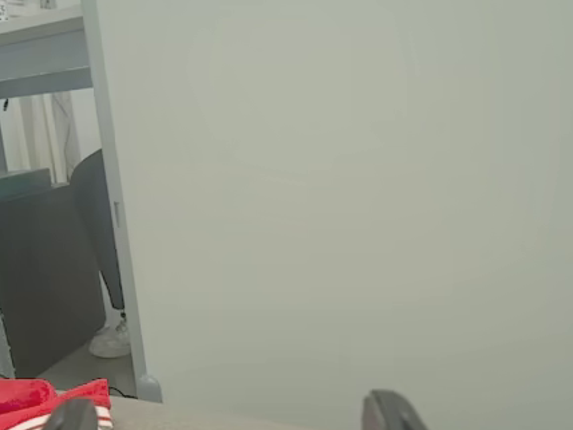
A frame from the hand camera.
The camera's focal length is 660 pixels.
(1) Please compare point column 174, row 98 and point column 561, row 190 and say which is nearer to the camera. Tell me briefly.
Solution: Point column 561, row 190, I think.
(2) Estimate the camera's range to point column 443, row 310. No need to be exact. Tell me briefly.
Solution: Roughly 737 mm from the viewpoint.
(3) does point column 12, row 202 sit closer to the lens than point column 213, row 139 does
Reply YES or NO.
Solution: NO.
